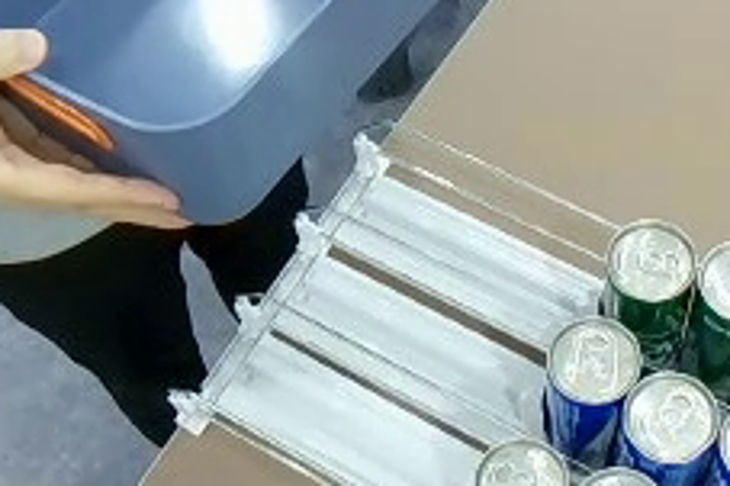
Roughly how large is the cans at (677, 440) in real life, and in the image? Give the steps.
Real span ≈ 5.6 cm
Endpoints: (627, 398), (709, 466)
Apparent span = √((709 - 627)² + (466 - 398)²) = 107 px
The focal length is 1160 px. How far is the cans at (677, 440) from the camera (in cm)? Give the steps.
Depth = focal length · real span / apparent span = 1160 · 5.6 / 107 = 60.7 cm
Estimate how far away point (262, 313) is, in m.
0.797
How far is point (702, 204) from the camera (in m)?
0.816
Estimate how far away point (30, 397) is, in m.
1.768
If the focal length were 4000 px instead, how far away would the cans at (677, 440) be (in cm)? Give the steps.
Depth = focal length · real span / apparent span = 4000 · 5.6 / 107 = 209.3 cm
